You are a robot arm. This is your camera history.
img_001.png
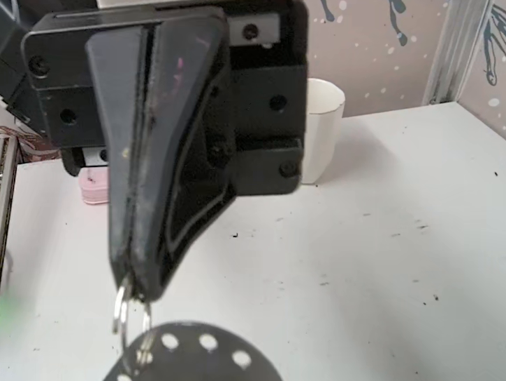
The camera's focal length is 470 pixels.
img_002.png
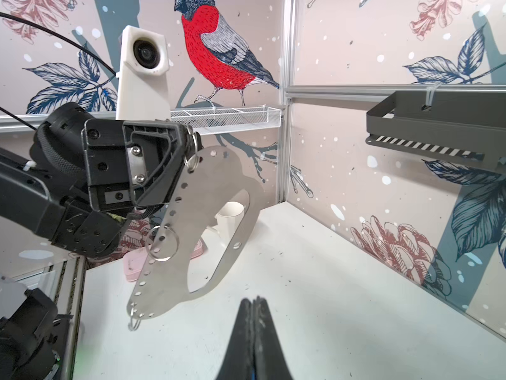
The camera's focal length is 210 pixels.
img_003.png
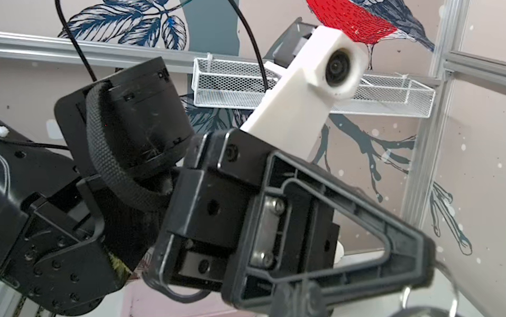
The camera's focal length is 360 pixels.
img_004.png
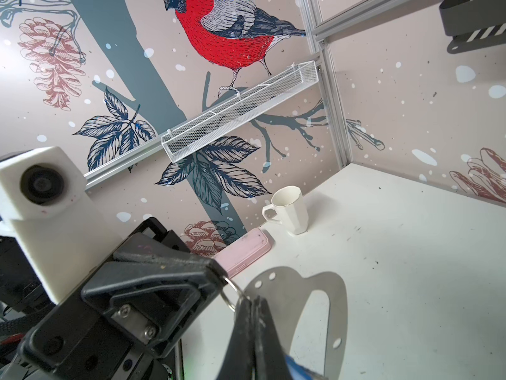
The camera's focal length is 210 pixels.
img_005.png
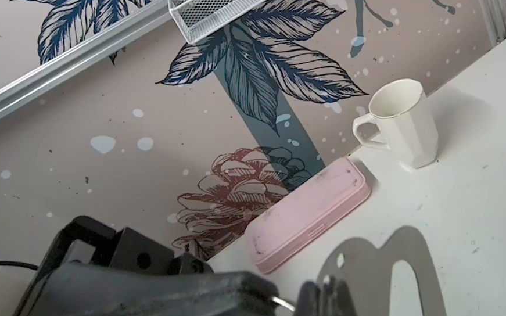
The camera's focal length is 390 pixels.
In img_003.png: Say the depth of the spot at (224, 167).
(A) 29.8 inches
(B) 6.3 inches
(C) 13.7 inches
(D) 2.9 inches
B
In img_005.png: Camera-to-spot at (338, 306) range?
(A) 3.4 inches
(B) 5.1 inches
A
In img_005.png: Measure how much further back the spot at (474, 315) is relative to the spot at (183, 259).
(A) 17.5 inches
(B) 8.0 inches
B
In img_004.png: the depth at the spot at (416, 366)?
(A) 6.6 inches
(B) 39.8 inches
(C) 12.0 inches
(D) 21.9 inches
C
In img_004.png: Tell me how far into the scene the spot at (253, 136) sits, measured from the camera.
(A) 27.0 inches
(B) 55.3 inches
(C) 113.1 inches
A
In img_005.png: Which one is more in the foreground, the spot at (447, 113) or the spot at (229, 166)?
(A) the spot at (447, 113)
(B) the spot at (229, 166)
A
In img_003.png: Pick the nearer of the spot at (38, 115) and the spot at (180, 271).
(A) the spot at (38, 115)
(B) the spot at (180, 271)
B
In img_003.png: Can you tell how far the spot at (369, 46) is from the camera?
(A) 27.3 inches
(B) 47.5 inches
A
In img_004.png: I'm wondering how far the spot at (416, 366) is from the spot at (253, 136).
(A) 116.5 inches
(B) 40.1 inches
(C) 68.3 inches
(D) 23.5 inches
D
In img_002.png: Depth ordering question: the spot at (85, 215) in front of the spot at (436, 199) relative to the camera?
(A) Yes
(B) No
A
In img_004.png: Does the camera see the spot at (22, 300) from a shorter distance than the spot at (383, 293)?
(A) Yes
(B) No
A
